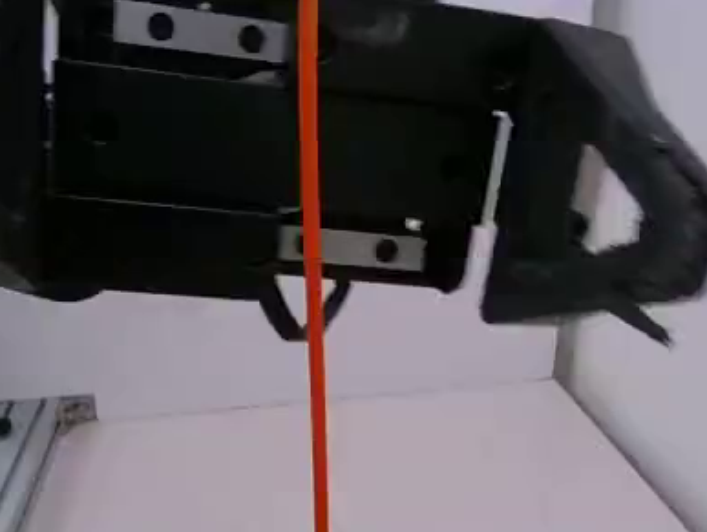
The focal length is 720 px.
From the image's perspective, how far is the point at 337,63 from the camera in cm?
15.4

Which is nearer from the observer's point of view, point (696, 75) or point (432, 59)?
point (432, 59)

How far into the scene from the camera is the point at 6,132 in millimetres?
119

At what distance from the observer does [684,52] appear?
2.420 feet

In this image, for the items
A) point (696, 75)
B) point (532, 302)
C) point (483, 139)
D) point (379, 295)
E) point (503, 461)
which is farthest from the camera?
point (379, 295)

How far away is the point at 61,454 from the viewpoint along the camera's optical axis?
0.823 metres

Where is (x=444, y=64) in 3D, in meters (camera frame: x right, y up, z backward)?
(0.019, 0.043, -0.159)

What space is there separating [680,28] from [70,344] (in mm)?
757

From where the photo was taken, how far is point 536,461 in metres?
0.817

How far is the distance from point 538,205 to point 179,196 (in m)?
0.077

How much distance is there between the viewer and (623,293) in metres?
0.118

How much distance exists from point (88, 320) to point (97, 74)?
75.9 centimetres

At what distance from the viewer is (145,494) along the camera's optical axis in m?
0.754

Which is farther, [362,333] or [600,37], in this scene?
[362,333]

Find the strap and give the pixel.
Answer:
(313, 282)

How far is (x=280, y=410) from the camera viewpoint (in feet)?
3.020

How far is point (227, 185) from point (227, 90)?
0.80 inches

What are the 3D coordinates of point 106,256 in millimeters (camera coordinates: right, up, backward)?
(-53, 2, -153)
